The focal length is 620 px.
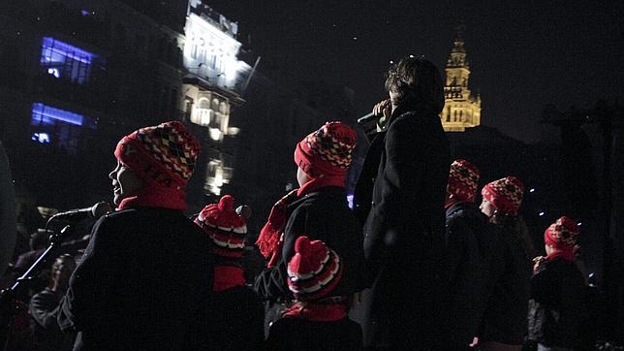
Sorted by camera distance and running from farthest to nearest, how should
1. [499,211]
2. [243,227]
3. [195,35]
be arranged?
1. [195,35]
2. [499,211]
3. [243,227]

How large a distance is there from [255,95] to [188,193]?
504 inches

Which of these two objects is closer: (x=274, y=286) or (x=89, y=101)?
(x=274, y=286)

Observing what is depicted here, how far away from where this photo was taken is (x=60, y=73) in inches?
1204

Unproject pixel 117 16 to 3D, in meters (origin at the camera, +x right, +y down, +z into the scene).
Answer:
(-10.73, -8.75, 34.31)

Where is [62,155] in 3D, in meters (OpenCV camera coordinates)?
(-11.38, -0.91, 28.34)

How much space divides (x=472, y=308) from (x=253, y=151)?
4255cm

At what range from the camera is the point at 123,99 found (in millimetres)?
34062

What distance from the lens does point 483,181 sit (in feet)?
80.0

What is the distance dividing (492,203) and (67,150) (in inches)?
1060

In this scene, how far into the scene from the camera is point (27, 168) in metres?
27.0

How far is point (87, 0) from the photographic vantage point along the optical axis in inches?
1286

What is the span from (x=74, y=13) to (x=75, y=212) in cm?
2996

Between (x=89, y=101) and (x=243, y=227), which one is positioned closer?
(x=243, y=227)

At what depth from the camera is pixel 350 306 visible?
3.86 m

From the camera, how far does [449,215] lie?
4699 millimetres

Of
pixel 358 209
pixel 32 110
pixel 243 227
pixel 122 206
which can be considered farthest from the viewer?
pixel 32 110

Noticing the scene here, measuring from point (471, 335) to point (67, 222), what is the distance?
9.58 ft

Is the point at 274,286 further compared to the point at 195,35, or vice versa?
the point at 195,35

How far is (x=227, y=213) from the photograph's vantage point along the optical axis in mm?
4539

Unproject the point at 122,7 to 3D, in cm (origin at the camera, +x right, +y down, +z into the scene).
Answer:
(-1052, -933, 3450)

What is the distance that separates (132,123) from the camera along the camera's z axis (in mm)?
34438

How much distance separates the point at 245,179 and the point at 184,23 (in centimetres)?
1152
